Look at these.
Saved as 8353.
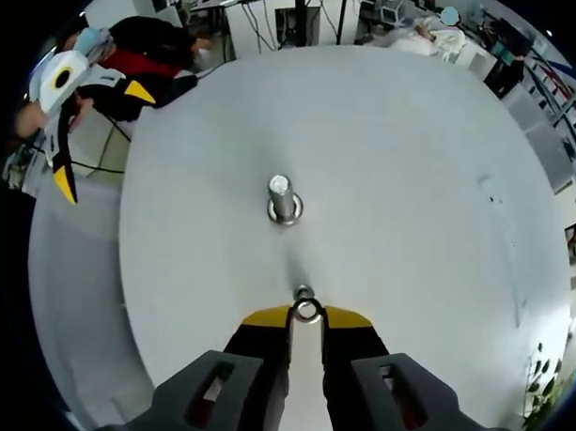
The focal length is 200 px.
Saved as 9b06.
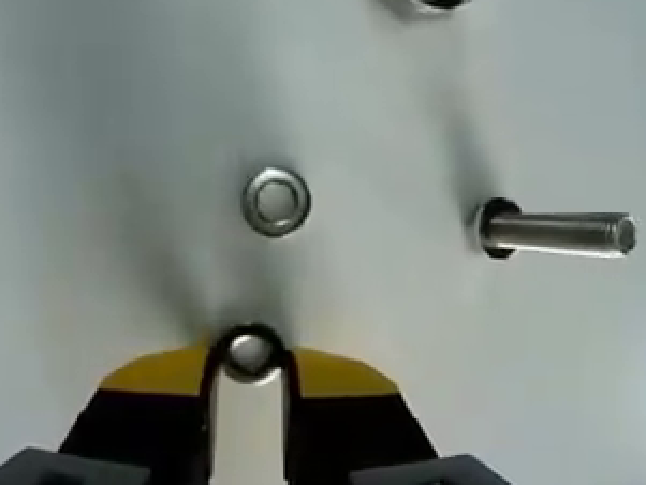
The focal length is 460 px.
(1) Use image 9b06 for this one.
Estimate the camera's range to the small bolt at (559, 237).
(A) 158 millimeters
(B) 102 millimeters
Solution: B
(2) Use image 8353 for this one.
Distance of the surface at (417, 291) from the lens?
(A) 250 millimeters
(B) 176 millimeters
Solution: B
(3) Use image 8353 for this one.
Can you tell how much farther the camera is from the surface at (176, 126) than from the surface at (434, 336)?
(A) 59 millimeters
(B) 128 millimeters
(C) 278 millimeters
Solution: B
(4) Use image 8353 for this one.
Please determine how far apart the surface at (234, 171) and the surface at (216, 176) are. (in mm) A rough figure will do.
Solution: 24 millimeters.
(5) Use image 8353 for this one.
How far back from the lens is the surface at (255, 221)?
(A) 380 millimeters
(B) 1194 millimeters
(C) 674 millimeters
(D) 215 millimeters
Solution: D
